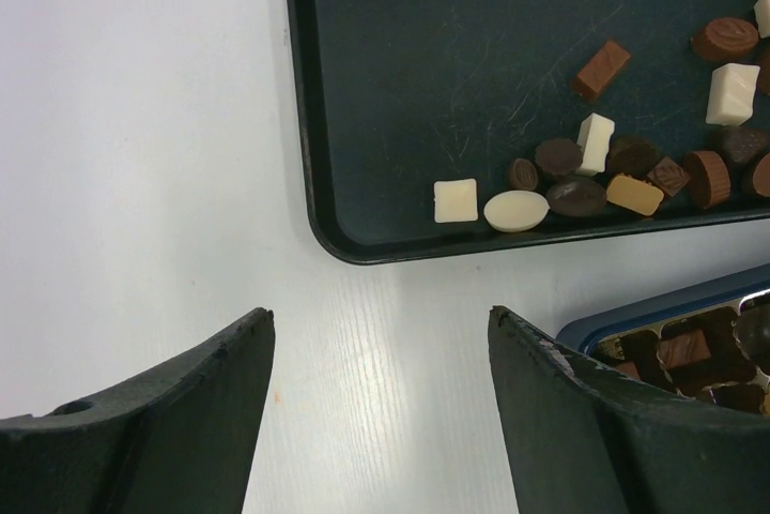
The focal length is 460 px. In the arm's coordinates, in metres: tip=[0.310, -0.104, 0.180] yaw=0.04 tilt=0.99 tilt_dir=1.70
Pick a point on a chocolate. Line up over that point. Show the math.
Chocolate: at (606, 64)
Going straight down, the gripper lands at: (415, 309)
Offset right in the image ≈ 0.127 m
Offset up in the image ≈ 0.157 m
Image right, in the arm's axes = (cos(yaw), sin(yaw)) = (cos(0.04), sin(0.04)) = (0.999, 0.040)
Image up, in the arm's axes = (-sin(yaw), cos(yaw)) = (-0.040, 0.999)
Move = offset right · image right + offset up · image up = 0.127 · (0.999, 0.040) + 0.157 · (-0.040, 0.999) = (0.121, 0.162) m
Target = tip + move = (0.310, -0.104) + (0.121, 0.162) = (0.431, 0.058) m
Length of the move = √(0.121² + 0.162²) = 0.202 m
Lined up before moving (within 0.02 m)? 0.202 ≥ 0.02, so no
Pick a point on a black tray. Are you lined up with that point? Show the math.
Black tray: at (436, 95)
Going straight down, the gripper lands at: (415, 309)
Offset right in the image ≈ 0.017 m
Offset up in the image ≈ 0.148 m
Image right, in the arm's axes = (cos(yaw), sin(yaw)) = (cos(0.04), sin(0.04)) = (0.999, 0.040)
Image up, in the arm's axes = (-sin(yaw), cos(yaw)) = (-0.040, 0.999)
Move = offset right · image right + offset up · image up = 0.017 · (0.999, 0.040) + 0.148 · (-0.040, 0.999) = (0.011, 0.149) m
Target = tip + move = (0.310, -0.104) + (0.011, 0.149) = (0.321, 0.045) m
Length of the move = √(0.011² + 0.149²) = 0.149 m
Lined up (within 0.02 m)? 0.149 ≥ 0.02, so no
